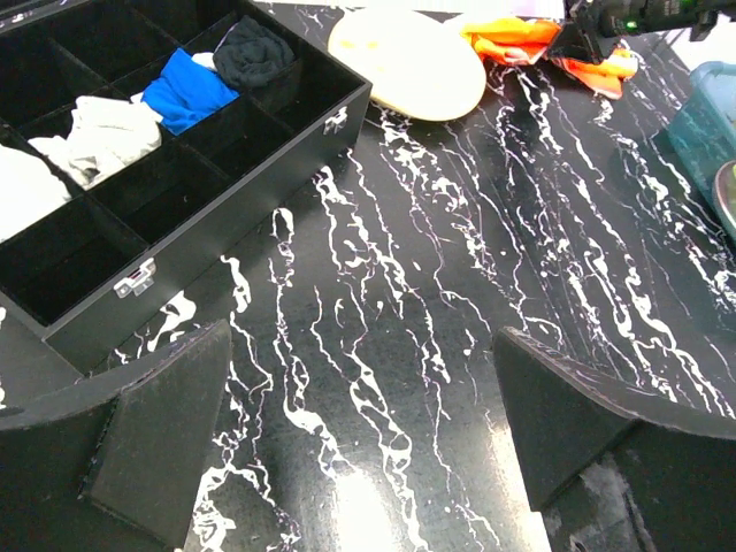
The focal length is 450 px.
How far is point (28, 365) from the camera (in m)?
0.32
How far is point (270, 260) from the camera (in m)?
0.40
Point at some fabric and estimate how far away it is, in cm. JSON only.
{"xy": [510, 40], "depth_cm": 62.0}
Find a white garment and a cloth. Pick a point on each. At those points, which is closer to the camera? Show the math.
White garment: at (113, 132), depth ≈ 35.4 cm
Cloth: at (188, 92), depth ≈ 39.8 cm
Comparison: 35.4 < 39.8
Answer: white garment
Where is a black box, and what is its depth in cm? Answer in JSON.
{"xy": [87, 273], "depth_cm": 35.1}
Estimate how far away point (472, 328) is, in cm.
42.2
